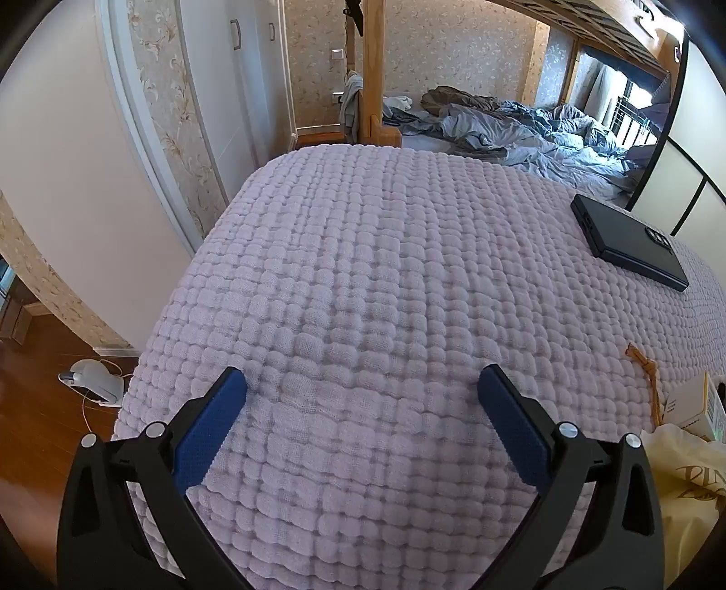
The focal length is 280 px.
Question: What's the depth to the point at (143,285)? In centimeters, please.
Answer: 58.9

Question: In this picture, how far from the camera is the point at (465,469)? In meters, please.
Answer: 0.091

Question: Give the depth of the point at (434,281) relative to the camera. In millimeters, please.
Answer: 144

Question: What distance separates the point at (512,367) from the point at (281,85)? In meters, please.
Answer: 2.135

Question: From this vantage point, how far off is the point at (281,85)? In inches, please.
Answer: 58.5

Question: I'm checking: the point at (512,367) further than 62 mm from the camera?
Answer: yes

